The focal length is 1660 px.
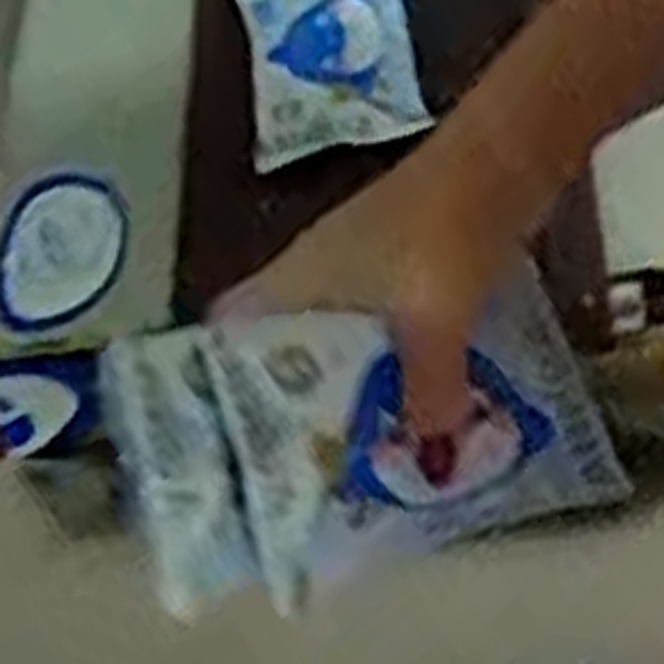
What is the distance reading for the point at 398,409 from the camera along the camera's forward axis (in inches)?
20.08

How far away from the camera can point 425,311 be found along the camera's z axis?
0.52 meters

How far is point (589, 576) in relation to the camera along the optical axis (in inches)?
32.00

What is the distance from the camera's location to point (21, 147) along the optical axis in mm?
883

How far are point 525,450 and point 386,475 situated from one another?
55mm

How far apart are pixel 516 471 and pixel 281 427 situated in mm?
84

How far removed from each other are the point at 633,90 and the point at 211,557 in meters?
0.20

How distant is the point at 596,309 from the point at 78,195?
0.26 m

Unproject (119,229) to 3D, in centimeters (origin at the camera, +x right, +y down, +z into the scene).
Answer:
(-10.0, -4.8, 80.7)

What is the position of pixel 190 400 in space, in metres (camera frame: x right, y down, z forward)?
(-0.042, 0.021, 0.504)

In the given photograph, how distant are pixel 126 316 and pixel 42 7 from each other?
299 mm

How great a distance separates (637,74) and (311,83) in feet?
1.04

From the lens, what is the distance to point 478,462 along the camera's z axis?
52.1 centimetres

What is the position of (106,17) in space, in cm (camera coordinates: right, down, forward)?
(-13.6, -19.0, 105.3)

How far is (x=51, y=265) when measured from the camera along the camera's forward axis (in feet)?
2.62

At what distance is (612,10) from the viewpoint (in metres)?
0.53

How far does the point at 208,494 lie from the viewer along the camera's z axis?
49.7cm

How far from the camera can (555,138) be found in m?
0.53
